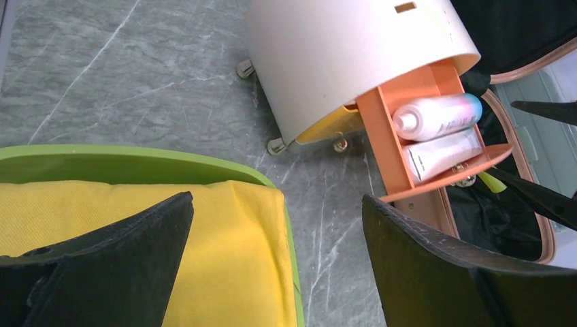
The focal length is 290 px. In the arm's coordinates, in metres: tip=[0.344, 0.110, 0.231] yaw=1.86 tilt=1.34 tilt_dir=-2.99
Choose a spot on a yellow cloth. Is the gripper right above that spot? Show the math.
Yellow cloth: pixel (233, 291)
Where the gripper would land: (198, 239)
Gap right in the picture ~ 0.038 m
Gap up in the picture ~ -0.041 m
Picture right, in the arm's axes = (cos(yaw), sin(yaw)) = (cos(1.86), sin(1.86)) = (-0.285, 0.958)
Picture up, in the arm's axes = (-sin(yaw), cos(yaw)) = (-0.958, -0.285)
Move = gap right * picture right + gap up * picture up = 0.038 * (-0.285, 0.958) + (-0.041) * (-0.958, -0.285) = (0.028, 0.048) m
New position = tip + move = (0.344, 0.110) + (0.028, 0.048) = (0.372, 0.158) m
Distance to move = sqrt(0.028**2 + 0.048**2) = 0.056 m
Lined up (within 0.02 m)? 0.056 >= 0.02, so no
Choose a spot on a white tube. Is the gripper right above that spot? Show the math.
White tube: pixel (433, 156)
Where the gripper would land: (198, 239)
Gap right in the picture ~ 0.179 m
Gap up in the picture ~ 0.078 m
Picture right, in the arm's axes = (cos(yaw), sin(yaw)) = (cos(1.86), sin(1.86)) = (-0.285, 0.958)
Picture up, in the arm's axes = (-sin(yaw), cos(yaw)) = (-0.958, -0.285)
Move = gap right * picture right + gap up * picture up = 0.179 * (-0.285, 0.958) + 0.078 * (-0.958, -0.285) = (-0.126, 0.149) m
New position = tip + move = (0.344, 0.110) + (-0.126, 0.149) = (0.218, 0.259) m
Distance to move = sqrt((-0.126)**2 + 0.149**2) = 0.195 m
Lined up (within 0.02 m)? 0.195 >= 0.02, so no
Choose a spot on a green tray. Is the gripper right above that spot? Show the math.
Green tray: pixel (107, 163)
Where the gripper would land: (198, 239)
Gap right in the picture ~ -0.083 m
Gap up in the picture ~ 0.054 m
Picture right, in the arm's axes = (cos(yaw), sin(yaw)) = (cos(1.86), sin(1.86)) = (-0.285, 0.958)
Picture up, in the arm's axes = (-sin(yaw), cos(yaw)) = (-0.958, -0.285)
Move = gap right * picture right + gap up * picture up = -0.083 * (-0.285, 0.958) + 0.054 * (-0.958, -0.285) = (-0.028, -0.095) m
New position = tip + move = (0.344, 0.110) + (-0.028, -0.095) = (0.316, 0.015) m
Distance to move = sqrt((-0.028)**2 + (-0.095)**2) = 0.099 m
Lined up (within 0.02 m)? 0.099 >= 0.02, so no
